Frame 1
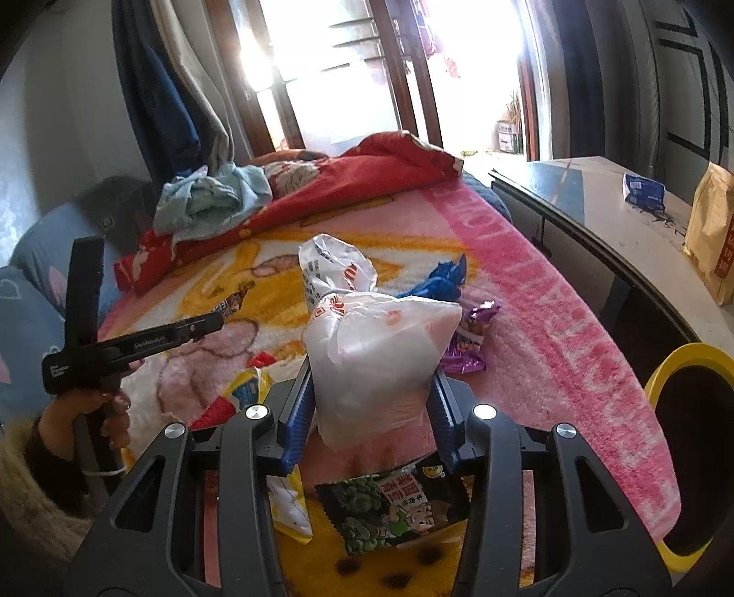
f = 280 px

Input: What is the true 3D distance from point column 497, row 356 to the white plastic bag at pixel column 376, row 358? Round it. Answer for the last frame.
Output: 14 cm
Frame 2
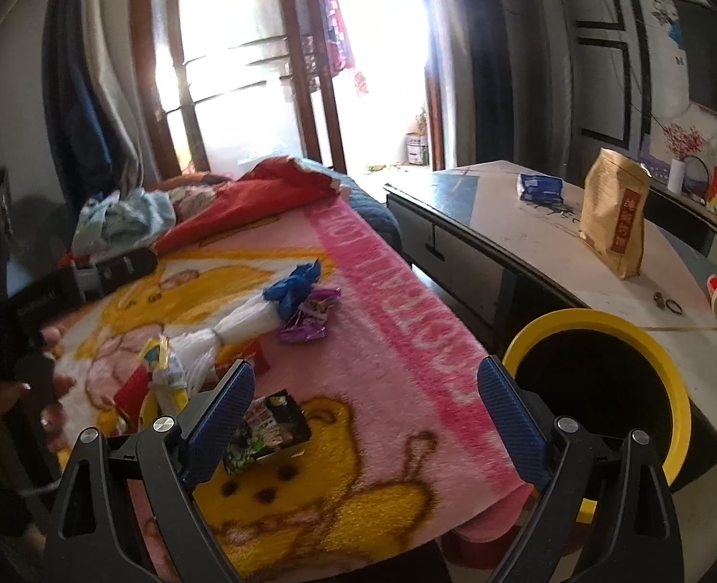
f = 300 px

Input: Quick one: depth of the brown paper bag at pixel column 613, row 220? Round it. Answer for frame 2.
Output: 44 cm
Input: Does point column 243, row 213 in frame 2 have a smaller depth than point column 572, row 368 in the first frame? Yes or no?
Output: no
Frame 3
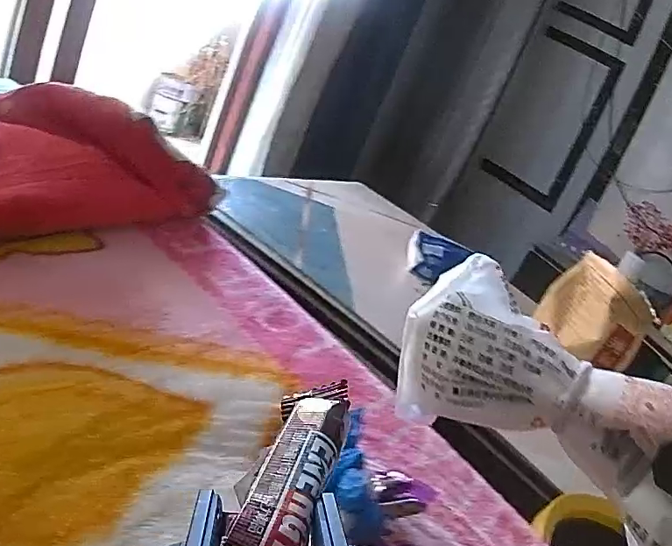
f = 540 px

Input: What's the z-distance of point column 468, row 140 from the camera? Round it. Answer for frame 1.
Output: 240 cm
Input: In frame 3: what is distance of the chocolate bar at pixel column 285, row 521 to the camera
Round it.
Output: 11 cm
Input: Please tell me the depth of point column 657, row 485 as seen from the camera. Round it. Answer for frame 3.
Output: 17 cm
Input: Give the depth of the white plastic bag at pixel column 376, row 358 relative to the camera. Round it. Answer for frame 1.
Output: 10 cm
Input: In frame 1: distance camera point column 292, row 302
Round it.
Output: 31 cm
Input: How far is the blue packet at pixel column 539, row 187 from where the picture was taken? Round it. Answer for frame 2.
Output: 80 cm
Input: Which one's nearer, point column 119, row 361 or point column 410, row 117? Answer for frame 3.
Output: point column 119, row 361
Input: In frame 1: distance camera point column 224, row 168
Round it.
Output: 59 cm
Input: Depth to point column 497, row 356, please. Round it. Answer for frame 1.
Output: 20 cm
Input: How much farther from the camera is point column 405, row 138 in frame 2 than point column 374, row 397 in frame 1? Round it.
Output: 262 cm
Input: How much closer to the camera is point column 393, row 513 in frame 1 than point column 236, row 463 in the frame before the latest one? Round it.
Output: 6 cm
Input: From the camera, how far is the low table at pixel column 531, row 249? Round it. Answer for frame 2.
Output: 60 cm
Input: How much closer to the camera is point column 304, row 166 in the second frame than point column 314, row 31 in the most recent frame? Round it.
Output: 114 cm
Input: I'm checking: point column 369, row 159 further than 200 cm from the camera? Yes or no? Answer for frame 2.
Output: yes
